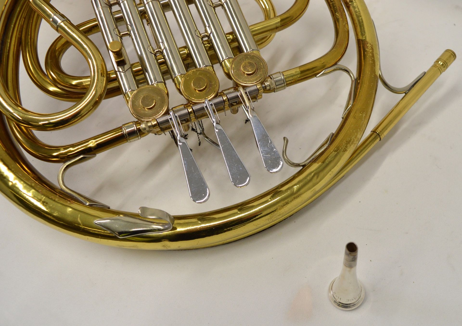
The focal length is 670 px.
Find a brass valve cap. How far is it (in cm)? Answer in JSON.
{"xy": [248, 69], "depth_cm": 49.9}
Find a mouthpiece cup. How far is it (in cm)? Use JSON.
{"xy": [347, 283], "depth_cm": 47.2}
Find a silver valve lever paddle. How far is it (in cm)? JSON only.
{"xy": [189, 164], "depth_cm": 47.2}
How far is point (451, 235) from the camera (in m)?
0.52
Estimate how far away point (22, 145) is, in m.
0.51
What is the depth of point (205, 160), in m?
0.56
